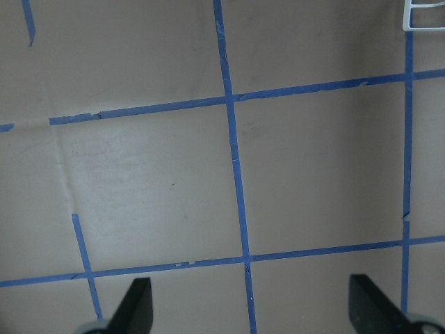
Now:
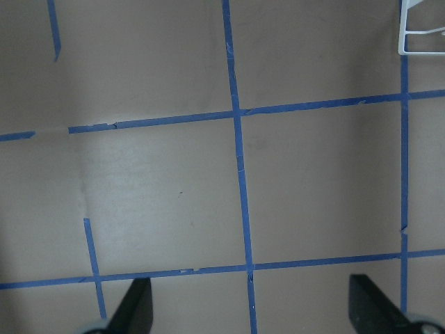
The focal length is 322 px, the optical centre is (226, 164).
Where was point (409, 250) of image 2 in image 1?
[411, 237]
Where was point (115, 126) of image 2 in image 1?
[99, 116]
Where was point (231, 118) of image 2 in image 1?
[223, 104]
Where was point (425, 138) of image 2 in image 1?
[429, 120]
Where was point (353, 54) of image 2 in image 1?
[354, 31]
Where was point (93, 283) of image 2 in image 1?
[85, 280]
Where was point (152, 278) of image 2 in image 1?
[146, 273]
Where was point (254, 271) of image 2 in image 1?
[252, 263]
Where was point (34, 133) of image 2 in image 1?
[13, 125]
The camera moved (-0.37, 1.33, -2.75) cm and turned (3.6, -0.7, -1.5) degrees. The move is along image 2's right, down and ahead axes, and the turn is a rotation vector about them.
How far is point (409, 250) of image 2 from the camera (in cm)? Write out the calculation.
In image 1: (411, 237)
Lens distortion: small
Without the rotation = (411, 237) rotated by (-3.6, 0.7, 1.5) degrees = (417, 264)
Disparity in y = 264 − 250 = 14 px
Pixels from centre = 264 − 164 = 100 px
Depth = (focal length × move down − pixels from centre × move ahead) ÷ disparity = (322 × 1.33 − 100 × (-2.75)) ÷ 14 = (428.26 − (-275)) ÷ 14 = 703.26 ÷ 14 = 50.2 cm
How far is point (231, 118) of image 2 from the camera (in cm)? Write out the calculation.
In image 1: (223, 104)
Lens distortion: small
Without the rotation = (223, 104) rotated by (-3.6, 0.7, 1.5) degrees = (228, 125)
Disparity in y = 125 − 118 = 7 px, too small to triangulate
Estimated depth ≈ 46.7 cm
